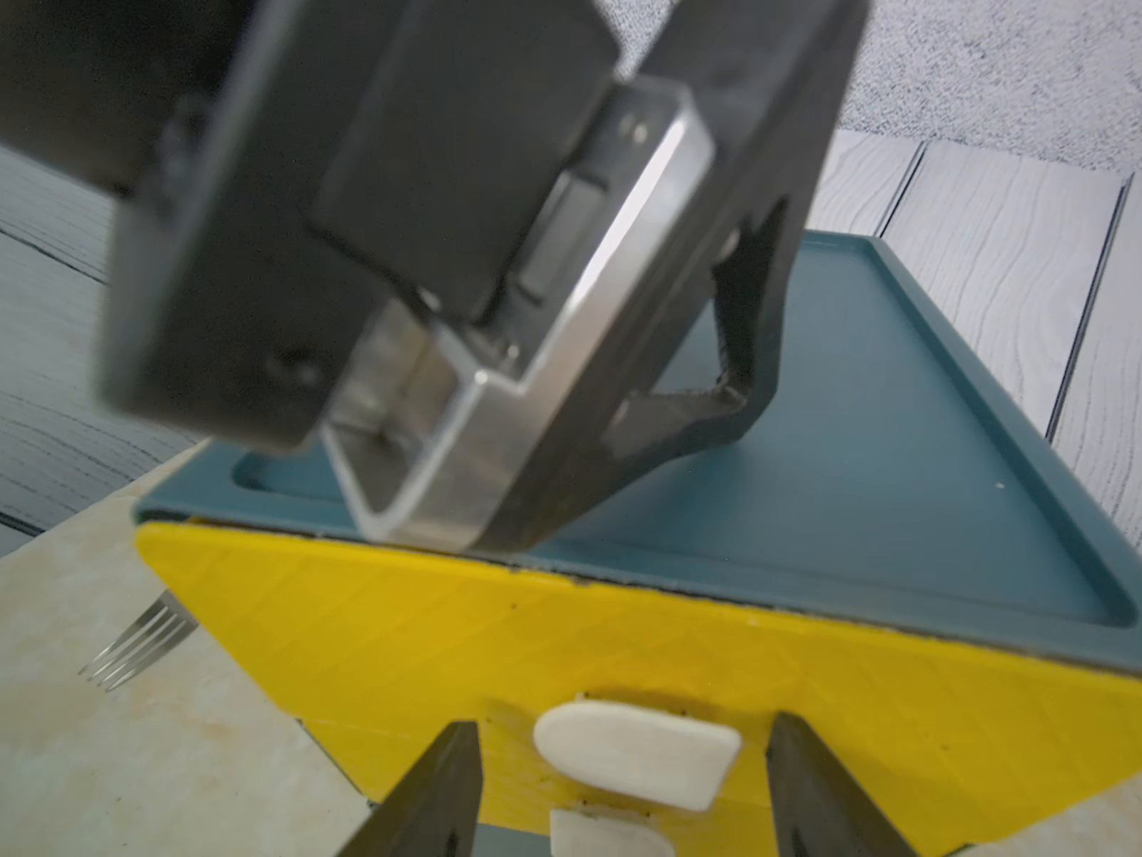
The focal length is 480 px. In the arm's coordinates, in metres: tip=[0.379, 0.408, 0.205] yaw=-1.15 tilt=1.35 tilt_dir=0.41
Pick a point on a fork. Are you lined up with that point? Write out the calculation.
Fork: at (165, 623)
Going straight down, the gripper lands at: (632, 729)
Error right in the image: about -0.274 m
Error up in the image: about 0.122 m
Image right, in the arm's axes = (cos(yaw), sin(yaw)) = (cos(-1.15), sin(-1.15)) = (0.408, -0.913)
Image up, in the arm's axes = (-sin(yaw), cos(yaw)) = (0.913, 0.408)
Move = error right * image right + error up * image up = -0.274 * (0.408, -0.913) + 0.122 * (0.913, 0.408) = (0.000, 0.300) m
Target = tip + move = (0.379, 0.408) + (0.000, 0.300) = (0.379, 0.708) m
Length of the move = sqrt(0.000^2 + 0.300^2) = 0.300 m
Lined up (within 0.02 m)? 0.300 >= 0.02, so no
